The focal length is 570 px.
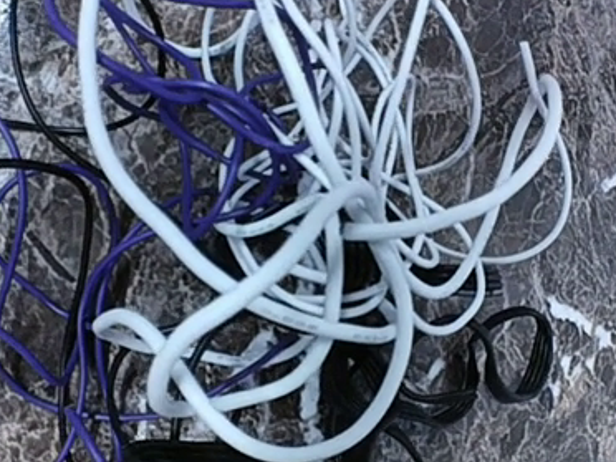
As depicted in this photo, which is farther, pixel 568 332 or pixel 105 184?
pixel 568 332

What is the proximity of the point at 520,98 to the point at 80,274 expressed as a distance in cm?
15.7

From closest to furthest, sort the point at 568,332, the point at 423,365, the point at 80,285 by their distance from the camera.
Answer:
the point at 80,285, the point at 423,365, the point at 568,332

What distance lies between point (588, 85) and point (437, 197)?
0.095m

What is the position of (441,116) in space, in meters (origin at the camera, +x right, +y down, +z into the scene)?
(0.043, -0.037, 0.177)

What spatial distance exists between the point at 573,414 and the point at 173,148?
6.41 inches

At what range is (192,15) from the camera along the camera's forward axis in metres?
0.153

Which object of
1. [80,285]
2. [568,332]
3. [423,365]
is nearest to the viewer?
[80,285]

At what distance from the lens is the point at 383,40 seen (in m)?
0.174

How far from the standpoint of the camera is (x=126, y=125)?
0.142m

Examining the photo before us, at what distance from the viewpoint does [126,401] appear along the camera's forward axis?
0.438 feet

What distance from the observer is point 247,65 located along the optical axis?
153mm

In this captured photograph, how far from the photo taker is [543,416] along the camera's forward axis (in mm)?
178

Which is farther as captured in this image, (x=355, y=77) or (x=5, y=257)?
(x=355, y=77)

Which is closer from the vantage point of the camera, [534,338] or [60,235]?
[60,235]

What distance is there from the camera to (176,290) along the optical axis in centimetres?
14.2

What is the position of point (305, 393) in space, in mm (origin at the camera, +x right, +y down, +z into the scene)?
(-1, 44, 150)

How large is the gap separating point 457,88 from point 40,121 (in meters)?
0.130

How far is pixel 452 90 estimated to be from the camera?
181 millimetres

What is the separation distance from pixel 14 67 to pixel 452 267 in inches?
5.23

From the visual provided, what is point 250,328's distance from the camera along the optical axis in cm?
14.7

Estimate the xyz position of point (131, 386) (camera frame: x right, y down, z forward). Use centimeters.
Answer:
(-4.4, 3.9, 13.5)

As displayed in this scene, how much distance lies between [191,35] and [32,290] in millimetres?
82
